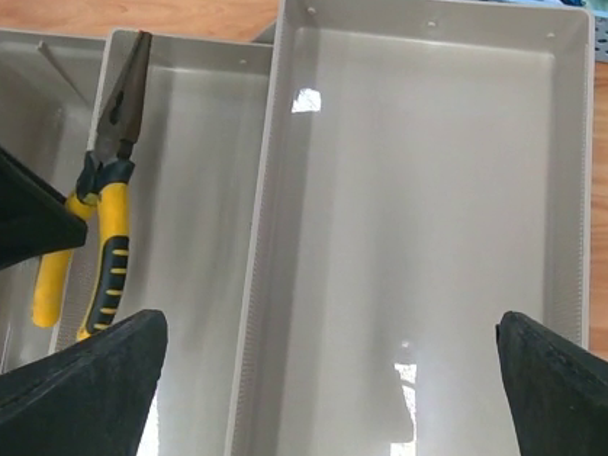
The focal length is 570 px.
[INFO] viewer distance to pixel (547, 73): 33.3 cm
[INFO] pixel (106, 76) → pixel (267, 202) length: 16.4 cm
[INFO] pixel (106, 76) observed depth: 37.9 cm
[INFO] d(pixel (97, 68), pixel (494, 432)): 40.8 cm
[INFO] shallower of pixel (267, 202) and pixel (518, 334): pixel (518, 334)
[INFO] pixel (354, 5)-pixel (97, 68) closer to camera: pixel (354, 5)
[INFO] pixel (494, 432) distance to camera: 28.5 cm
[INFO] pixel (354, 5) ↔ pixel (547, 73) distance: 12.3 cm
